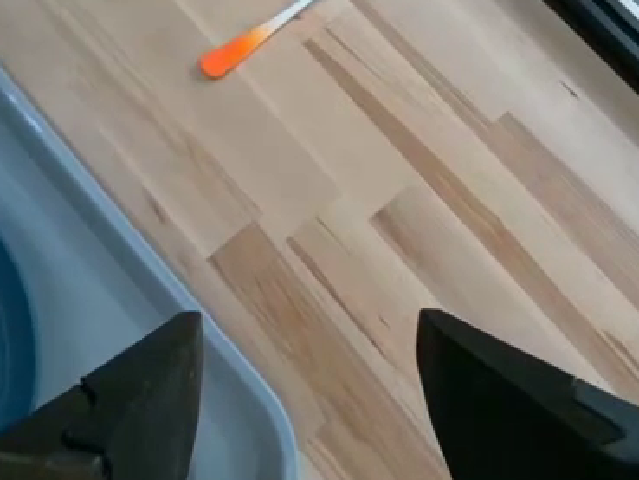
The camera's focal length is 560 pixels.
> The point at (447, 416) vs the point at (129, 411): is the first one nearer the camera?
Nope
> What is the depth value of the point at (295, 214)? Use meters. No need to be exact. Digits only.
0.35
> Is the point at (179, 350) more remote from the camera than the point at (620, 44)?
Nope
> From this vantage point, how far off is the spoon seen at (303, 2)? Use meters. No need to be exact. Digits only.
0.37
